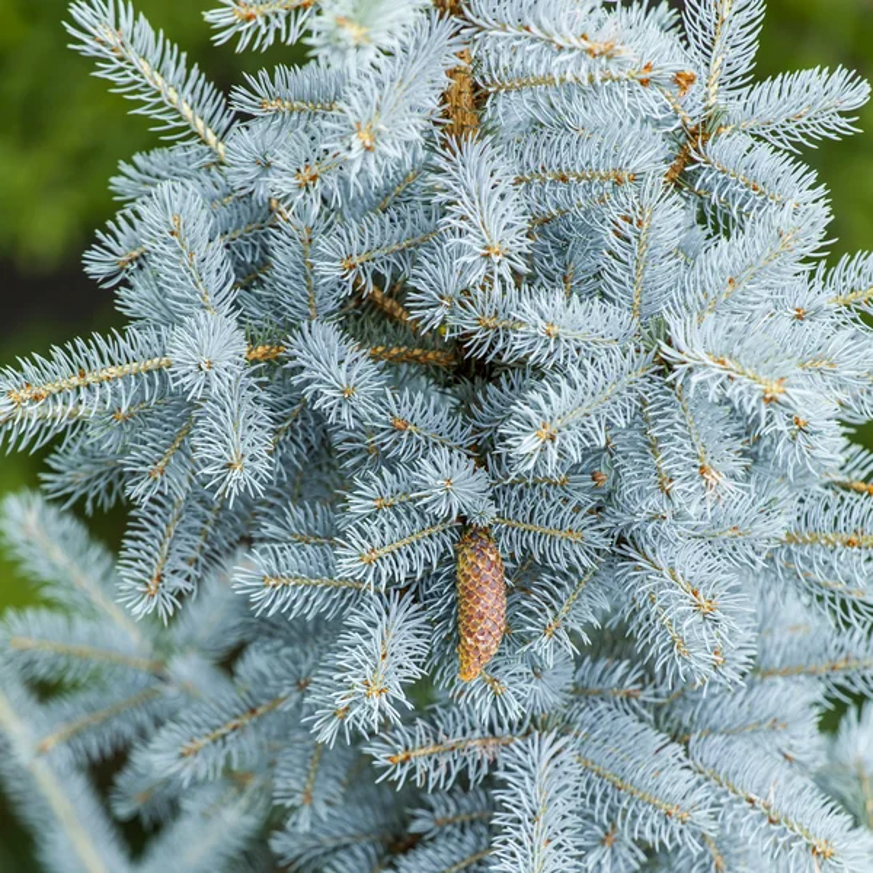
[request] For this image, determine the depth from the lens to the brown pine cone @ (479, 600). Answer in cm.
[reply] 72.1 cm
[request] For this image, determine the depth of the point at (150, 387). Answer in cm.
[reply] 73.3 cm
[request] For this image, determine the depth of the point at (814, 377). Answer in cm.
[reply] 68.4 cm
